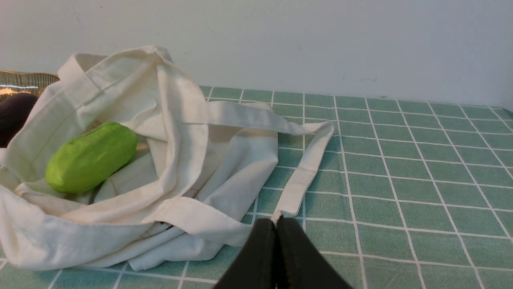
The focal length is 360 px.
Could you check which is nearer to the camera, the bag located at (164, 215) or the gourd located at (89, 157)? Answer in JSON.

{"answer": "bag"}

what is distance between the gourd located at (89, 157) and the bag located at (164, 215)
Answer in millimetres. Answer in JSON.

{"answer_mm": 99}

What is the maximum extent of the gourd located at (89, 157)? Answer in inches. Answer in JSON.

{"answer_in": 3.6}

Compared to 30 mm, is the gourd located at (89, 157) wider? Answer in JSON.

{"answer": true}

